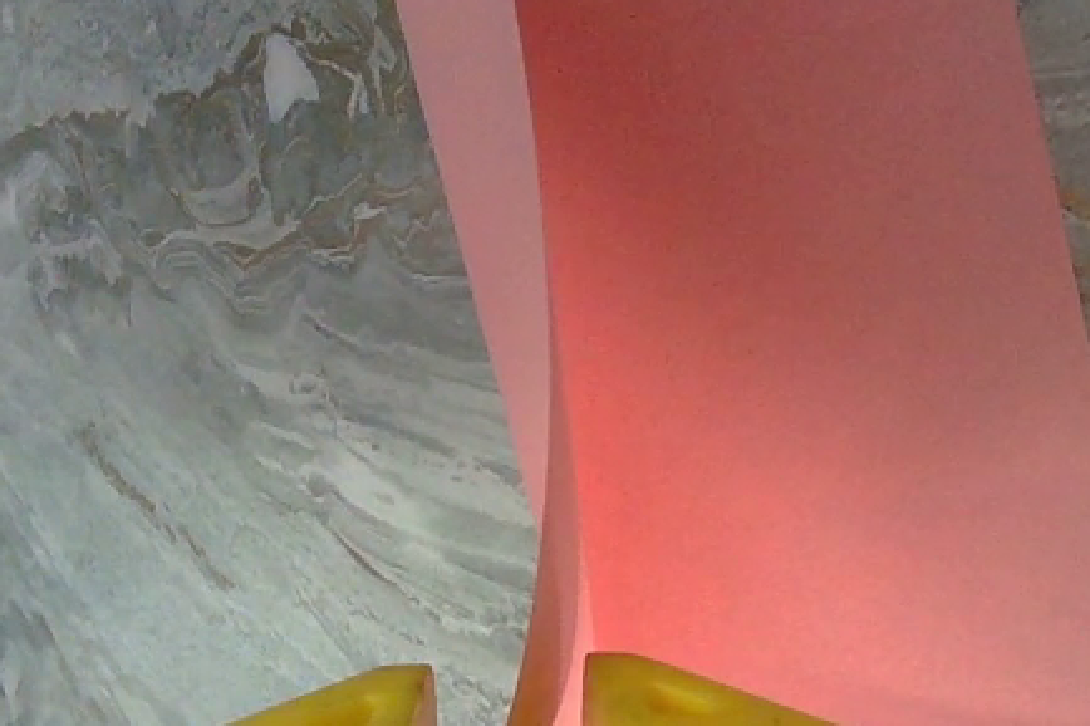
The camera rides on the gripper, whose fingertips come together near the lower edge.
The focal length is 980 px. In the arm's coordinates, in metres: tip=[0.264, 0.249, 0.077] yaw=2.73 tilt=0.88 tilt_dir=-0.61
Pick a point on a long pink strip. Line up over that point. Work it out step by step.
Long pink strip: at (840, 508)
Spot straight below the gripper: (860, 508)
Error right in the image ≈ -0.003 m
Error up in the image ≈ -0.001 m
Image right, in the arm's axes = (cos(yaw), sin(yaw)) = (cos(2.73), sin(2.73)) = (-0.916, 0.400)
Image up, in the arm's axes = (-sin(yaw), cos(yaw)) = (-0.400, -0.916)
Move = error right × image right + error up × image up = -0.003 × (-0.916, 0.400) + (-0.001) × (-0.400, -0.916) = (0.003, 0.000) m
Target = tip + move = (0.264, 0.249) + (0.003, 0.000) = (0.267, 0.249) m
Length of the move = √(0.003² + 0.000²) = 0.003 m
Lined up before the move (within 0.02 m)? 0.003 < 0.02, so yes
